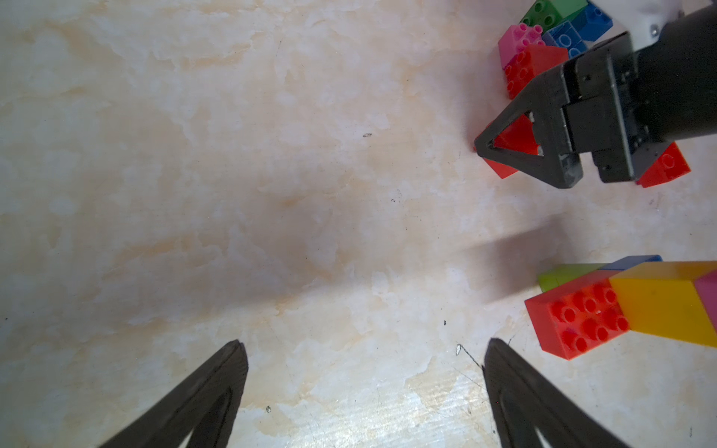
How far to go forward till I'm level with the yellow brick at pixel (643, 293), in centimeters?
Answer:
It's 4.7 centimeters.
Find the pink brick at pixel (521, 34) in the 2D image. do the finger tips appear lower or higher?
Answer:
In the 2D image, the finger tips appear lower than the pink brick at pixel (521, 34).
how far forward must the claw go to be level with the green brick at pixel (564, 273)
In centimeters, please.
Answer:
Approx. 9.8 centimeters.
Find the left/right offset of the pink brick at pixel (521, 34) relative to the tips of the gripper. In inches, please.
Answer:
6.0 inches right, more or less.
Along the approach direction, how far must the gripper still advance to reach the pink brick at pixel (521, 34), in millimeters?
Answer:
224 millimeters ahead.
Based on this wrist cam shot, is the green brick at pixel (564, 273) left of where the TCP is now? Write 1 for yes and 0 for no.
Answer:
0
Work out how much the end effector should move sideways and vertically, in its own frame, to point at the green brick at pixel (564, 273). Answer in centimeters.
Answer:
Move 16.4 centimeters right and 4.3 centimeters down.
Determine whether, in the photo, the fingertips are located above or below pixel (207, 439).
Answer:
The fingertips appear above pixel (207, 439) in the photo.
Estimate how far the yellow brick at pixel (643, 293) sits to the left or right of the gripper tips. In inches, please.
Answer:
It comes to 6.4 inches right.
